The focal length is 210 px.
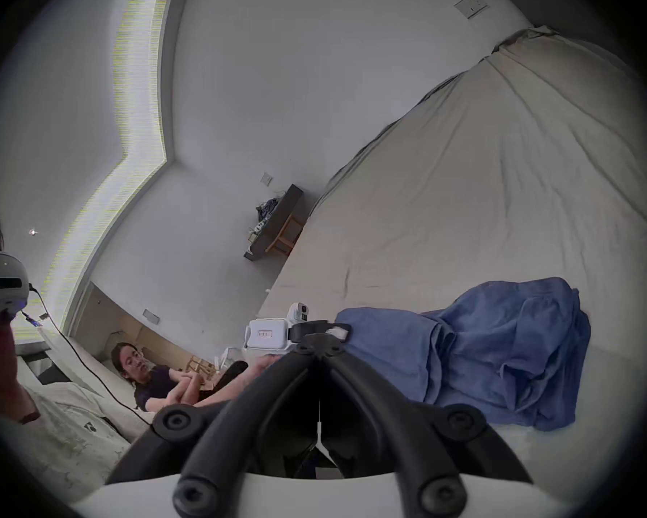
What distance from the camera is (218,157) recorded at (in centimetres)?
188.4

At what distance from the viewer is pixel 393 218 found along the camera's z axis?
0.555 metres

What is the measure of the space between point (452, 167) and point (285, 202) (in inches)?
62.03

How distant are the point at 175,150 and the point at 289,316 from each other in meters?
2.827

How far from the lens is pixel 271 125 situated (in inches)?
54.19

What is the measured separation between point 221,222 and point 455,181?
2546 millimetres

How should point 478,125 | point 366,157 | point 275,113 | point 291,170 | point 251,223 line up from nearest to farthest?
point 478,125, point 366,157, point 275,113, point 291,170, point 251,223

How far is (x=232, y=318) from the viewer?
2.226 meters

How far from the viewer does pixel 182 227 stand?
210.9 centimetres

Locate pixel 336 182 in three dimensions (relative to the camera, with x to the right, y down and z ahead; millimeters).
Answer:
(95, -547, 1410)

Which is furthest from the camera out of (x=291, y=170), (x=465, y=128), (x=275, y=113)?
(x=291, y=170)

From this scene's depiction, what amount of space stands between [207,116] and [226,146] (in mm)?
374

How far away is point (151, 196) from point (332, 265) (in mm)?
2671

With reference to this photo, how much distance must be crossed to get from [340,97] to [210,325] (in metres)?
2.514

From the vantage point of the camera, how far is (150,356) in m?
2.561

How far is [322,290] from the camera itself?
69.5 cm

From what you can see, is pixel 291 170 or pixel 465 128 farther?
pixel 291 170

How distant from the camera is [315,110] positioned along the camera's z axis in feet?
3.836

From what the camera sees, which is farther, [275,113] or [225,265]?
[225,265]

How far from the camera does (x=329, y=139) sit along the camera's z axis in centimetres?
135.0

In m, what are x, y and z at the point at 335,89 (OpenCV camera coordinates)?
(0.084, -1.048, 0.996)

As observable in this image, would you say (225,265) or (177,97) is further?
(225,265)

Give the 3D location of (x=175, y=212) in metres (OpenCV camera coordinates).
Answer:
(-1.844, -0.569, 2.083)
